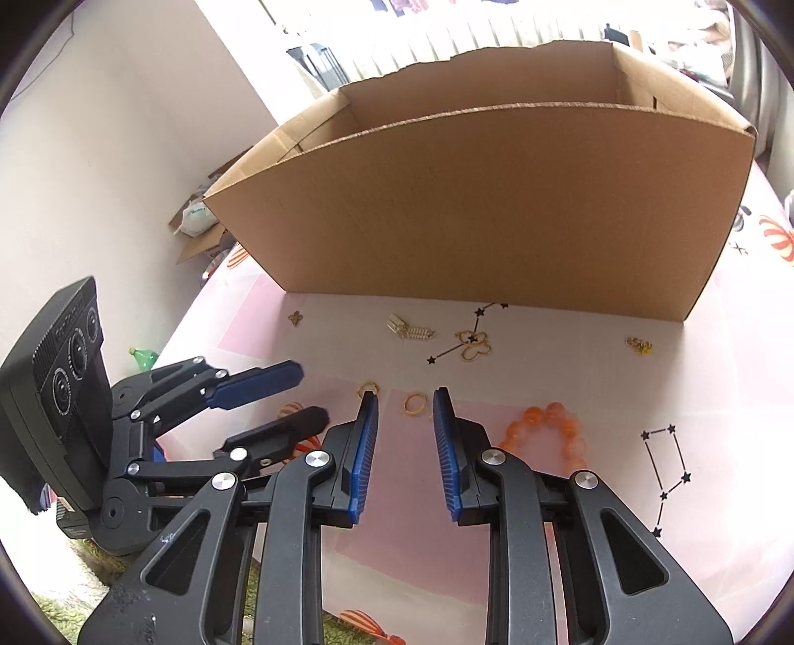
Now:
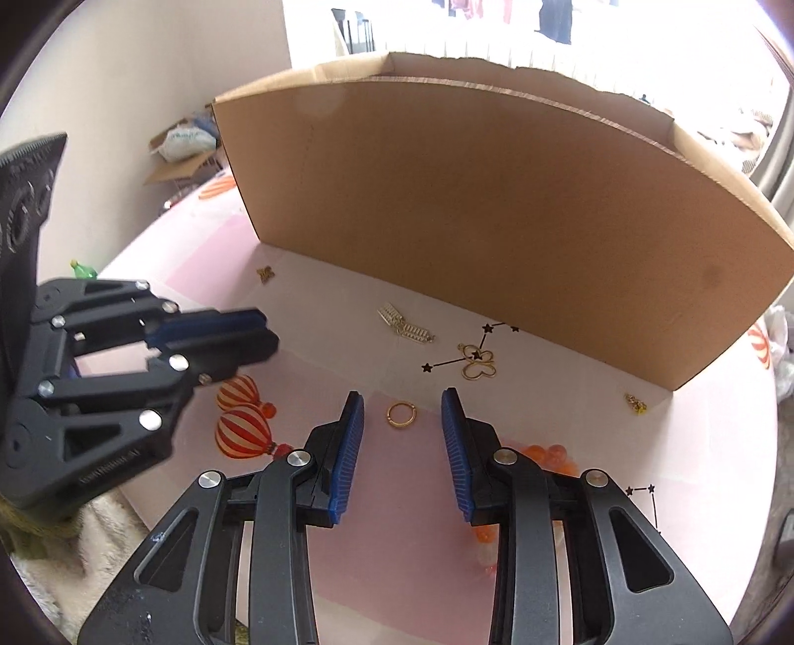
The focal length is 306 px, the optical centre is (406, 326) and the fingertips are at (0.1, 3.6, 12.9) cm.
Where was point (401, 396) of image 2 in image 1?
[413, 389]
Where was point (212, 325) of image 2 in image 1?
[255, 382]
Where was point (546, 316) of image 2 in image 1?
[532, 286]
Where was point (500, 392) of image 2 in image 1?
[497, 366]
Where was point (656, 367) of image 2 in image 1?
[656, 303]
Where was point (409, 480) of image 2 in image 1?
[426, 457]
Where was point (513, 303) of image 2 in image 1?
[499, 284]
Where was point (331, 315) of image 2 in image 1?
[350, 337]
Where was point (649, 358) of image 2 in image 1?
[645, 297]
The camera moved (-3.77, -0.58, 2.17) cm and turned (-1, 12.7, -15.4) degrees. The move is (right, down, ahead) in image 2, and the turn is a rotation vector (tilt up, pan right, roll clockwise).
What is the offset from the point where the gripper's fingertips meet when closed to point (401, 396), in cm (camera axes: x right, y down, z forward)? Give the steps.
Match in image 1: (413, 389)
Lens distortion: small
Without the rotation = (413, 389) rotated by (1, -12.7, 15.4) degrees = (328, 375)
Parallax in x = 328 - 401 = -73 px
Pixels from centre = 328 - 406 = -78 px
Depth = (focal length * move right - pixels from centre * move ahead) / parallax = (306 * (-3.77) - (-78) * 2.17) / (-73) = (-1153.62 - (-169.26)) / (-73) = -984.36 / (-73) = 13.5 cm
Right of the camera = (x - centre x) * depth / focal length = (401 - 406) * 13.5 / 306 = -0.2 cm
Down from the camera = (y - centre y) * depth / focal length = (396 - 326) * 13.5 / 306 = 3.1 cm
From the fingertips = (right, down, depth) - fingertips = (-0.2, 3.1, 13.5) - (0.1, 3.6, 12.9) = (-0.3, -0.5, 0.6) cm
Between the fingers? maybe
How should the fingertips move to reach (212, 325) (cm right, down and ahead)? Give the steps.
Match in image 1: (255, 382)
Lens distortion: too large to triangulate
Depth by eye: about 11.6 cm
Right of the camera: about -8.6 cm
Down from the camera: about -0.1 cm
From the fingertips = (right, down, depth) - fingertips = (-8.6, -0.1, 11.6) - (0.1, 3.6, 12.9) = (-8.7, -3.7, -1.3) cm
Between the fingers? no
